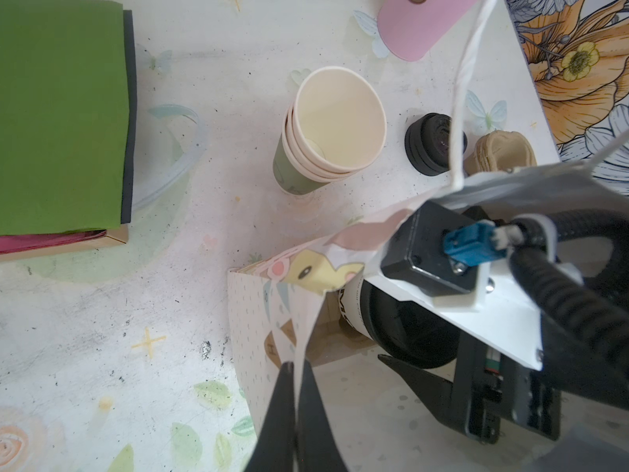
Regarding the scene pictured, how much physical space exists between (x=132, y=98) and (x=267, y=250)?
204 millimetres

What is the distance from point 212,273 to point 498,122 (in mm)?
570

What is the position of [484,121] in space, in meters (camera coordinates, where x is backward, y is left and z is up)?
(-0.508, -0.313, 0.199)

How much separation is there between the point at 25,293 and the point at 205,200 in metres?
0.191

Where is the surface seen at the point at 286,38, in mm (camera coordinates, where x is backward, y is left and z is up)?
(-377, 42, 271)

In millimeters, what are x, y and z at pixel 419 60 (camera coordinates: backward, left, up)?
(-467, -182, 287)

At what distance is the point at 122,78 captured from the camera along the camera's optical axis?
0.232 metres

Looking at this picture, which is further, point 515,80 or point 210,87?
point 515,80

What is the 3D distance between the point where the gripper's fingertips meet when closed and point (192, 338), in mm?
244

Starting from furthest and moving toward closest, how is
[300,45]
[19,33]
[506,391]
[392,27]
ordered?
1. [392,27]
2. [300,45]
3. [19,33]
4. [506,391]

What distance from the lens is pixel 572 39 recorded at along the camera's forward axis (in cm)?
57.3

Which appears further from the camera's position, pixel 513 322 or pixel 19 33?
pixel 19 33

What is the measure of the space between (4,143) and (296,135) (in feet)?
0.833

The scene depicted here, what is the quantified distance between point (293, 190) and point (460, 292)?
0.774 feet

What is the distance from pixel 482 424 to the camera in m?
0.150

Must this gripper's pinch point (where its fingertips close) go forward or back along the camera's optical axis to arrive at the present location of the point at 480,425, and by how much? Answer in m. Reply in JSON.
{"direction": "forward", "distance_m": 0.054}

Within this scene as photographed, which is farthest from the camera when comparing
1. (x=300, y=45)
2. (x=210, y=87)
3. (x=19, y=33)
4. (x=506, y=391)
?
(x=300, y=45)

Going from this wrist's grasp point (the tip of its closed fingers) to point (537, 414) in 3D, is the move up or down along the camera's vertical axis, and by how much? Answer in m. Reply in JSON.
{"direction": "down", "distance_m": 0.036}

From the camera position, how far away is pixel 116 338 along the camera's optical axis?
266 mm

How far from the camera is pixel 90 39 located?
0.731ft

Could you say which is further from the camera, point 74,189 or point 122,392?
point 122,392

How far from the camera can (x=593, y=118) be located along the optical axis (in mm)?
581

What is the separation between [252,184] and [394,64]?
1.037 feet

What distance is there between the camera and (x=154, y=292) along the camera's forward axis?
0.930 feet

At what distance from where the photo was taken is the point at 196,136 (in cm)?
31.7

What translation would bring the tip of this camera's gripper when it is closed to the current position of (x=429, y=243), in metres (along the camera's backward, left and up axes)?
(-0.022, -0.056, 0.045)

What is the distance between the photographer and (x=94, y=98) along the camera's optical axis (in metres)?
0.226
